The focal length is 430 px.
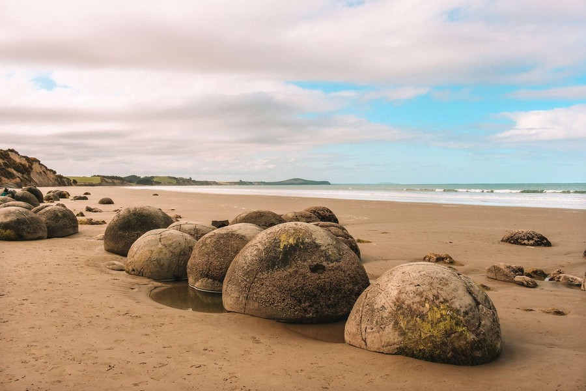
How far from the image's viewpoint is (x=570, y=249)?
11.5 metres

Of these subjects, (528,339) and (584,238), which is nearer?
(528,339)

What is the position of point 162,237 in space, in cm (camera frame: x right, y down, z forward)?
(-257, 83, 848)

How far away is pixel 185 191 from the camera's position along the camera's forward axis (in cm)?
6344

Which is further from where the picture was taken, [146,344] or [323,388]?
[146,344]

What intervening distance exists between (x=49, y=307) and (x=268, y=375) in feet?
11.2

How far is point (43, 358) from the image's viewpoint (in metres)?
4.05

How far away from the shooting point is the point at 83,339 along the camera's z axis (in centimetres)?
461

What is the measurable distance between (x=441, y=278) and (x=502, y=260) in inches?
261

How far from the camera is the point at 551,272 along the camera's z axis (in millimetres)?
9086

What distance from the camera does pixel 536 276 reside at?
8.59 metres

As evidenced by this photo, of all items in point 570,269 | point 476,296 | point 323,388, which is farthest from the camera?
point 570,269

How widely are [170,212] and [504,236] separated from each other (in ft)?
51.2

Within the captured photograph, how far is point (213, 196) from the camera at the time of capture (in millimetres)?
43312

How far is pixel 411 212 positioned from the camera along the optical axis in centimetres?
2275

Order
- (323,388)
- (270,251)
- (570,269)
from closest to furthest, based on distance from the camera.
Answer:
(323,388)
(270,251)
(570,269)

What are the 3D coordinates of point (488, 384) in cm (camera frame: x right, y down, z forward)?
(172, 166, 379)

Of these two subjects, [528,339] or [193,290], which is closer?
[528,339]

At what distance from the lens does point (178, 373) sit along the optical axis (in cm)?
389

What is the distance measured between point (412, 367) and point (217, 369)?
72.7 inches

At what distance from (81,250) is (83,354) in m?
6.85

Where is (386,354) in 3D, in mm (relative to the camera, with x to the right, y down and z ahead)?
(958, 1625, 4406)

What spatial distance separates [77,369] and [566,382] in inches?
172
